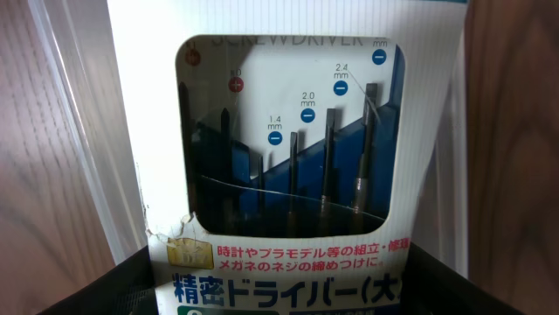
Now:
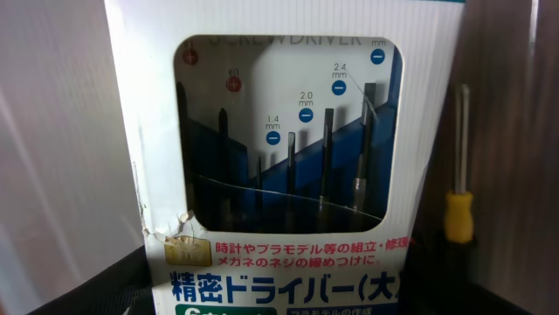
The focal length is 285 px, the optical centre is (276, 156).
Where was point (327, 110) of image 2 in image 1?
moved
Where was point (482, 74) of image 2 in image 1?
hidden
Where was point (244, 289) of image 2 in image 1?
moved
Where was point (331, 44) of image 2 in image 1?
moved
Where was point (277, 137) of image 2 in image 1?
moved
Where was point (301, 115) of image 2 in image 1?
moved
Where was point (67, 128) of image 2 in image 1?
[82, 164]
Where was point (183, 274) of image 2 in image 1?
moved
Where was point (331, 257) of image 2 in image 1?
moved
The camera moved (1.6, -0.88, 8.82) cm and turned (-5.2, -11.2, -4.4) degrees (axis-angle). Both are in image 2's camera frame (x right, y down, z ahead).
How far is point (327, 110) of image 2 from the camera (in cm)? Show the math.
Same point in image 1: it moved, so can't triangulate
Depth by eye ≈ 7.5 cm
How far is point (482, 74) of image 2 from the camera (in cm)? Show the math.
Same point in image 1: hidden, so can't triangulate
Depth by eye ≈ 12.7 cm
